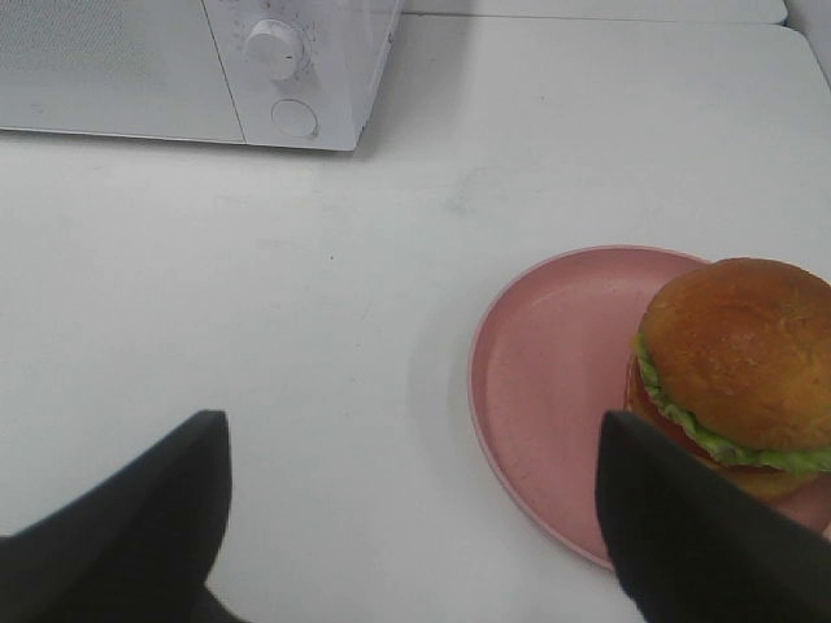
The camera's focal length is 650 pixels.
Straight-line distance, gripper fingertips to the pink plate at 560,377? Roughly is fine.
29 centimetres
